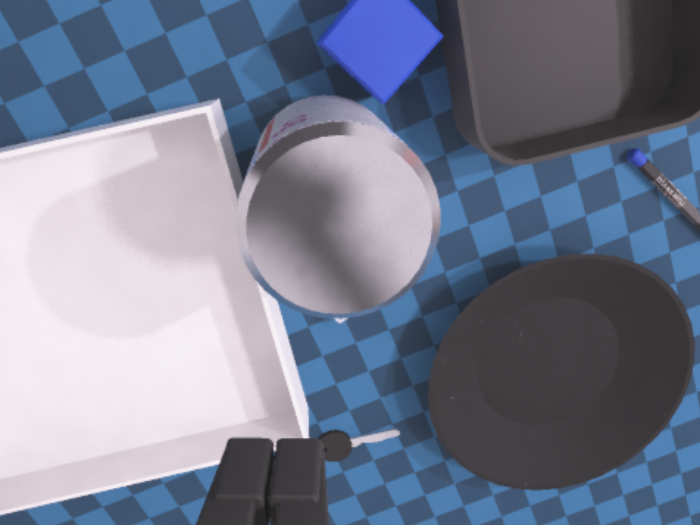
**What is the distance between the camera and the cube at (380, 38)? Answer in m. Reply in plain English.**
The camera is separated from the cube at (380, 38) by 0.251 metres.

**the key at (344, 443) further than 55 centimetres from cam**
nope

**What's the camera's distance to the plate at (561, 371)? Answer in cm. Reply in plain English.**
In camera coordinates, the plate at (561, 371) has a depth of 36.2 centimetres.

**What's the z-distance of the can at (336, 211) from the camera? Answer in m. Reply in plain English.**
Seen from the camera, the can at (336, 211) lies at a depth of 0.203 metres.

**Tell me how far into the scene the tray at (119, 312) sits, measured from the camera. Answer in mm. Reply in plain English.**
From the lens, the tray at (119, 312) is about 324 millimetres away.

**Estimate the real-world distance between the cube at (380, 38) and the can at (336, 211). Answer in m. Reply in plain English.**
Going straight from the cube at (380, 38) to the can at (336, 211) covers 0.094 metres.

